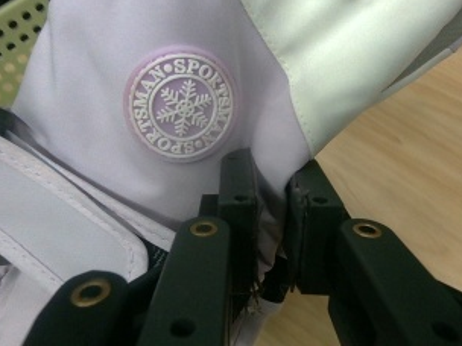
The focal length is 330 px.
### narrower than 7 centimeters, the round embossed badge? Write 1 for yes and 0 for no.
1

